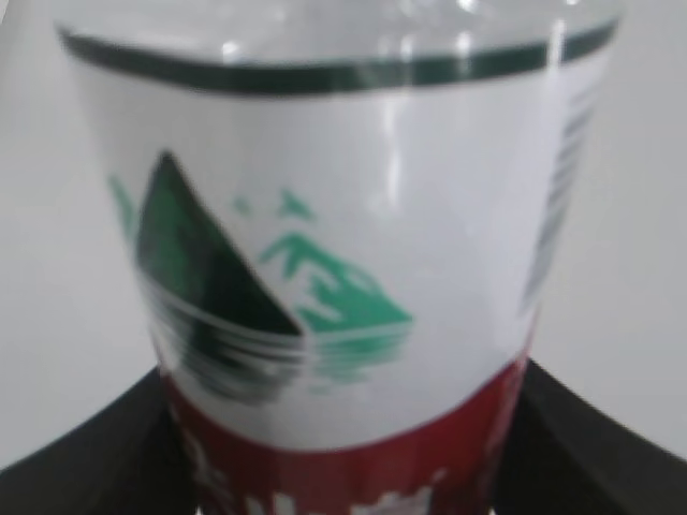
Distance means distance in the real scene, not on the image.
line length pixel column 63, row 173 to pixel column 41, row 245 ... 0.054 metres
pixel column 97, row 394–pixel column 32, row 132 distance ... 0.201 metres
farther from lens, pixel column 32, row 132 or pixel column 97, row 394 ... pixel column 32, row 132
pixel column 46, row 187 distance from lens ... 0.378 metres
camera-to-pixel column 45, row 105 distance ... 0.399 metres
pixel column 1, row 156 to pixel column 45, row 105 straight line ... 0.049 metres
